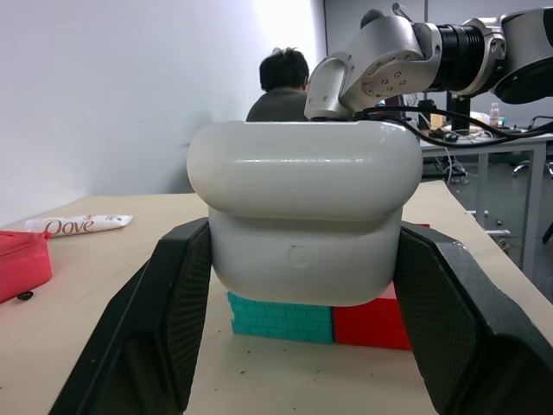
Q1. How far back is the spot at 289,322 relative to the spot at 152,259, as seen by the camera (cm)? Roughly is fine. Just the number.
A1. 17

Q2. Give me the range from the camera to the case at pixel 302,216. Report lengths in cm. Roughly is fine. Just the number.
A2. 8

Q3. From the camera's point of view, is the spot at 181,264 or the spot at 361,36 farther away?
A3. spot at 361,36

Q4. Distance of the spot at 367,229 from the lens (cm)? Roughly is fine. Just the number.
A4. 8

